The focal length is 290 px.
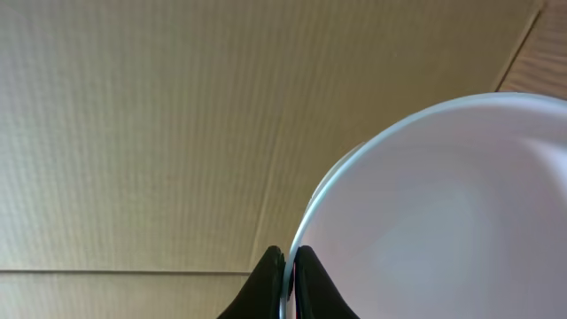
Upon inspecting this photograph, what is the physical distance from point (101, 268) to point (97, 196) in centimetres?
10.2

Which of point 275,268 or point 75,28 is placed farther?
point 75,28

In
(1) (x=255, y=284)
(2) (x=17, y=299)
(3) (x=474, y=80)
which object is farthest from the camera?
(2) (x=17, y=299)

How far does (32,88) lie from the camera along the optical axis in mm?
226

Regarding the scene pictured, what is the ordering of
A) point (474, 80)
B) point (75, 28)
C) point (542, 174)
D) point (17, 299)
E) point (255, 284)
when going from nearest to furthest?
point (255, 284) < point (542, 174) < point (75, 28) < point (474, 80) < point (17, 299)

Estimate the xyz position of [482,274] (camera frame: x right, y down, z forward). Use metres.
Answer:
(0.081, 0.047, 0.117)

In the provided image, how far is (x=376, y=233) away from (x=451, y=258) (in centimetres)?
3.4

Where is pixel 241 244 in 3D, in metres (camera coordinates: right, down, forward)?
(-0.053, 0.101, 0.347)

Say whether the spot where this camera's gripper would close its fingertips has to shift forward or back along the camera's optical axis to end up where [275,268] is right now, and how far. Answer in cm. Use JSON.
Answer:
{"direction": "back", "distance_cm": 1.9}

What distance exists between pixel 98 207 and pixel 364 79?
11.45 inches

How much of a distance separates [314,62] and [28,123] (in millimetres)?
248

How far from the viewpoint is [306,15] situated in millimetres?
238

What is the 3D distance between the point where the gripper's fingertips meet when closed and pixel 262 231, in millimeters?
256

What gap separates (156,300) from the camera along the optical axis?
1.189ft

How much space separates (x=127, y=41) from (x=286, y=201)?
21.6 cm

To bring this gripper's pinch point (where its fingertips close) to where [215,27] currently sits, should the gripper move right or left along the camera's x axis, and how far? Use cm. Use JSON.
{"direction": "left", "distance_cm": 5.5}

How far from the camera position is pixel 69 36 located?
214 mm

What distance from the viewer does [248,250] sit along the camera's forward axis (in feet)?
1.164

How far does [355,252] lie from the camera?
0.113 m

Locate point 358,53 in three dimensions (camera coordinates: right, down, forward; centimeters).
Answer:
(6.6, -9.7, 26.1)

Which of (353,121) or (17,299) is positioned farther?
(17,299)

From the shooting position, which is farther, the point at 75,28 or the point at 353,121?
the point at 353,121

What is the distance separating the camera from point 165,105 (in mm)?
250

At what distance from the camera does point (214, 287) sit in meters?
0.374

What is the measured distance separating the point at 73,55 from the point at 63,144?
0.080 m

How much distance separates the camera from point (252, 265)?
37.1 centimetres

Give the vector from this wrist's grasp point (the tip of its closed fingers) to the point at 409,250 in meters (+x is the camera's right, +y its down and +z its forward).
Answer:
(0.051, 0.003, 0.020)
